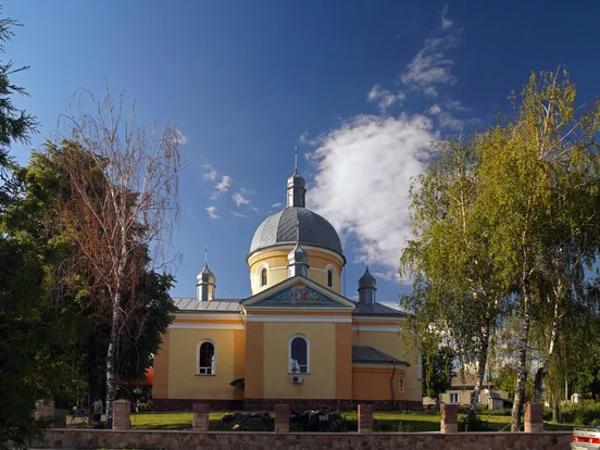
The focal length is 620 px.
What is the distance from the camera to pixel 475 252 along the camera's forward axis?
64.3ft

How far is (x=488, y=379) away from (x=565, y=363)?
2506 mm

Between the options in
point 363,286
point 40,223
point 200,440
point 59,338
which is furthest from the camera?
point 363,286

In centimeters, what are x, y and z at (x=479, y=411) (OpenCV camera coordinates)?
(871, 903, 2981)

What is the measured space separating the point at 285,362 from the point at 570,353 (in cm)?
1398

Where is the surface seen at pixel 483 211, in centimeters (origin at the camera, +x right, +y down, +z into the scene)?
(569, -42, 1912)

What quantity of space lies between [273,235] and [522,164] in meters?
20.0

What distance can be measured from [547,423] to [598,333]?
7.38m

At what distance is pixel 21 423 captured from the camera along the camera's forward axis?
31.9 ft

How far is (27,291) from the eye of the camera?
9977 millimetres

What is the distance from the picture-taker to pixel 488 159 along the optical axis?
1970 centimetres

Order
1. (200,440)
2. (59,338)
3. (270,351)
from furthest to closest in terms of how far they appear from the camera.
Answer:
(270,351) > (200,440) > (59,338)

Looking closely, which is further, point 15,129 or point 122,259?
point 122,259

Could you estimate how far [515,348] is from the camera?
20811 mm

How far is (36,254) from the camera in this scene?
11.2m

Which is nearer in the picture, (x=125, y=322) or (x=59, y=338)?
(x=59, y=338)

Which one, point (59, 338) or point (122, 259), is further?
point (122, 259)

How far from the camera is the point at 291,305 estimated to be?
1188 inches

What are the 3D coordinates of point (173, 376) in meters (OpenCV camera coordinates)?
(-6.67, 7.99, 32.59)

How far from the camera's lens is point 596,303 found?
1922 cm

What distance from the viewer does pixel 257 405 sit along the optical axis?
29253 mm

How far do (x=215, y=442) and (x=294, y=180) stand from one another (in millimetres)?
24627

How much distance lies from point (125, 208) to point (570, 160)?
14.2 meters
